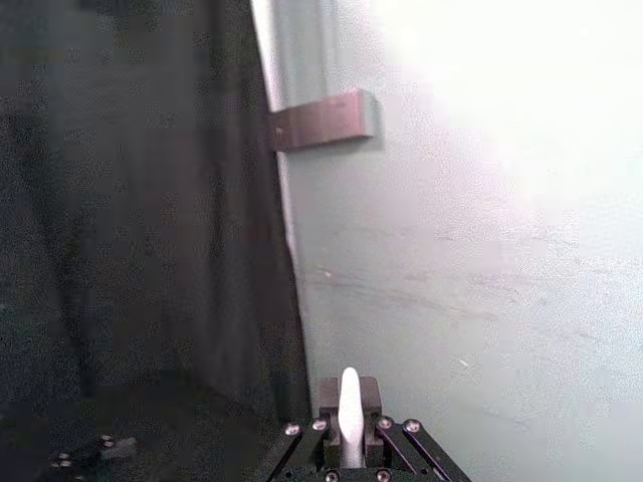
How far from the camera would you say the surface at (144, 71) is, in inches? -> 31.7 in.
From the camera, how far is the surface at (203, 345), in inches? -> 37.4 in.
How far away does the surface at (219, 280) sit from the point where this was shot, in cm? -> 94.4 cm.
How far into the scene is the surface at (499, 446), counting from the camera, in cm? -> 72.9 cm.
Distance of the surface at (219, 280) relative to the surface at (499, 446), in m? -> 0.677 m.
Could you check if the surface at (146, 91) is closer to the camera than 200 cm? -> Yes.
